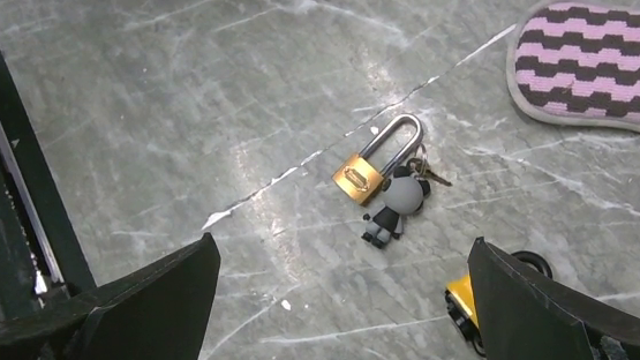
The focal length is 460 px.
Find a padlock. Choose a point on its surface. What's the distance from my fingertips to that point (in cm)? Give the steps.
Where the fingertips would meet: pixel (341, 252), depth ≈ 14.9 cm
Padlock: pixel (355, 178), depth ≈ 32.1 cm
Ahead = object depth - fingertip depth = 32.1 - 14.9 = 17.2 cm
Right of the fingertips ≈ 0.4 cm
Down from the fingertips ≈ -3.1 cm
Total distance = sqrt(ahead^2 + right^2 + down^2) = sqrt(17.2^2 + 0.4^2 + (-3.1)^2) = 17.5 cm
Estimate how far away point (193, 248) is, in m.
0.13
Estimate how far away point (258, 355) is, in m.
0.33
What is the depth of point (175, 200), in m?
0.36
